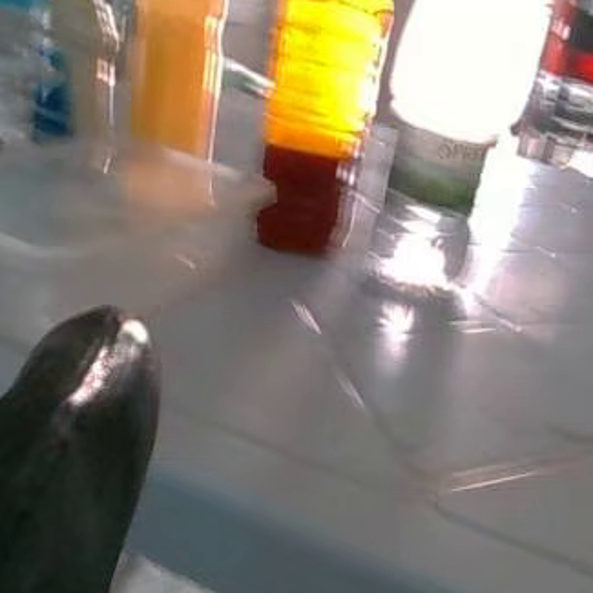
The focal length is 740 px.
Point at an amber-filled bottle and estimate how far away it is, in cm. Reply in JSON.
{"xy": [332, 24], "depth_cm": 40.3}
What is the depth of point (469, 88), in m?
0.396
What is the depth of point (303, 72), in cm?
41.3
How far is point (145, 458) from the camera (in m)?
0.096
